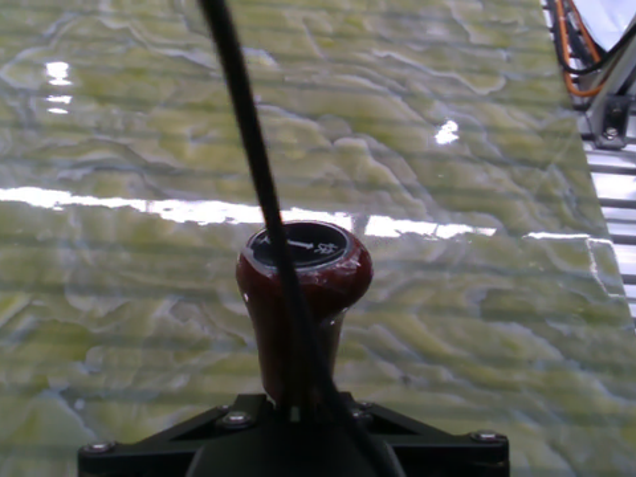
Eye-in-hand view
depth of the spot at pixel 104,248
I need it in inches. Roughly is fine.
About 19 in.
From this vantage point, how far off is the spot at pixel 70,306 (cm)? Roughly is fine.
The spot at pixel 70,306 sits about 44 cm away.
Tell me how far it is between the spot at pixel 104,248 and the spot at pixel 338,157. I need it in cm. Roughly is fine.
Somewhere around 22 cm.
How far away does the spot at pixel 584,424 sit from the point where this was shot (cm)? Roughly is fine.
Somewhere near 44 cm.
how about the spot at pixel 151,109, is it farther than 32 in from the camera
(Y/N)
N.
